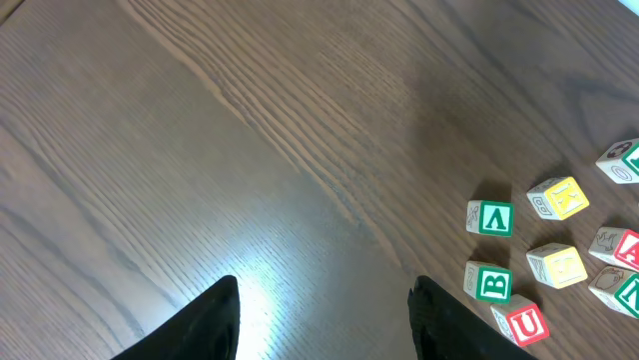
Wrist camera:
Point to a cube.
x=491, y=218

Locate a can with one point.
I'd need a view that shows the can, and this one doesn't.

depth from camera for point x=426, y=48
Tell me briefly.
Around 13.3in.

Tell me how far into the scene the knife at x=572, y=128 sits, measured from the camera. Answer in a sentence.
I can't tell, because I don't see any knife.

